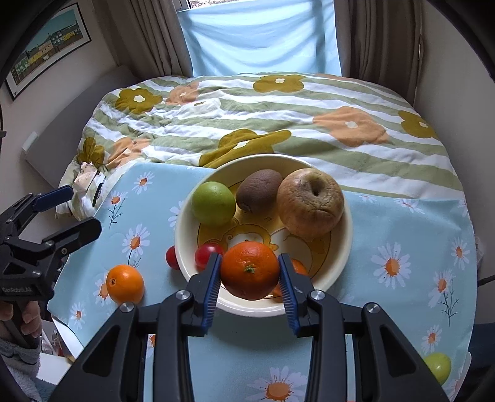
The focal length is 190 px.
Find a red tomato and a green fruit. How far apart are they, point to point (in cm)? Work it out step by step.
Red tomato: at (201, 256), depth ≈ 19.6 cm
Green fruit: at (213, 203), depth ≈ 20.5 cm
Offset in the image plane ≈ 5.9 cm
Depth offset = 20.5 - 19.6 = 0.9 cm
Distance = √(offset in the image plane² + depth offset²) = √(5.9² + 0.9²) = 6.0 cm
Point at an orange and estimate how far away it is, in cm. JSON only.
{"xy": [124, 280], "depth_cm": 18.7}
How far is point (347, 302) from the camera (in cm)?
16.9
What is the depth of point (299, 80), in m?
0.775
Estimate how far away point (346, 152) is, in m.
0.510
